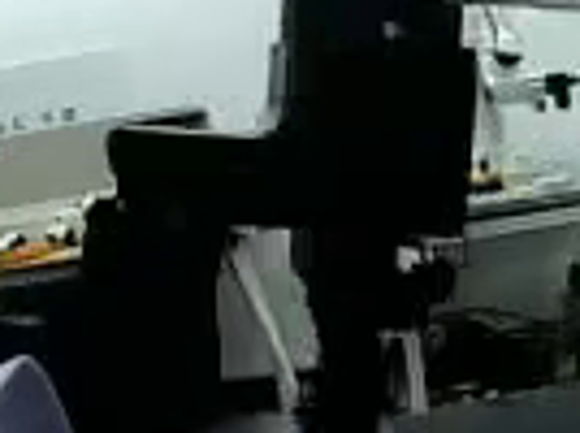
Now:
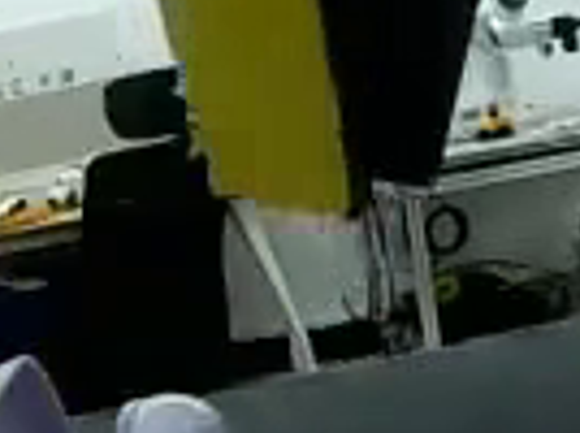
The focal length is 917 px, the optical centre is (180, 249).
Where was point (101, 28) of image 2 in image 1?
[104, 68]
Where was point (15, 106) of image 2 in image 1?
[17, 141]
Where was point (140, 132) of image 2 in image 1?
[139, 175]
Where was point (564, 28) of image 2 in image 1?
[557, 85]
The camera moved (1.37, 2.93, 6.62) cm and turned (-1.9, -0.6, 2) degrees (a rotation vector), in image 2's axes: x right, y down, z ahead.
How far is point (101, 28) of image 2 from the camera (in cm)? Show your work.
Match in image 1: (104, 68)
Lens distortion: too large to triangulate
Estimated depth: about 302.5 cm
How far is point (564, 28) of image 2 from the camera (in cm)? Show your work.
Match in image 1: (557, 85)
Lens distortion: too large to triangulate
Estimated depth: about 243.1 cm
